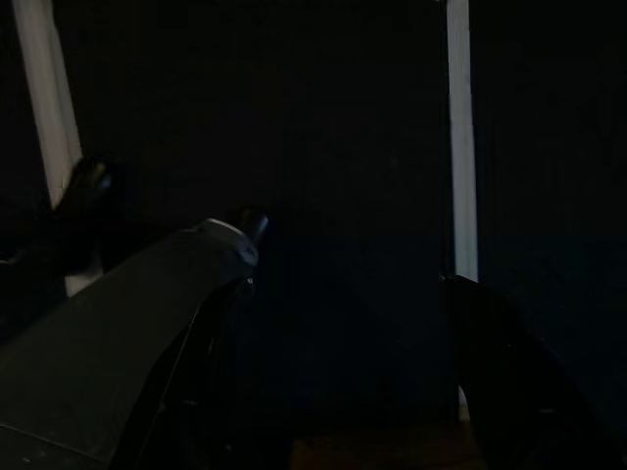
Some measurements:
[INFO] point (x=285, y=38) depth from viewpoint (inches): 23.8
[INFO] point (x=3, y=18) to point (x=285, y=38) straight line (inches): 17.5
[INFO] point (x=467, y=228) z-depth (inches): 24.1
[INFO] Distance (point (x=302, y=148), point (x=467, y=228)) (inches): 11.2
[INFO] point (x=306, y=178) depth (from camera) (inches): 24.2
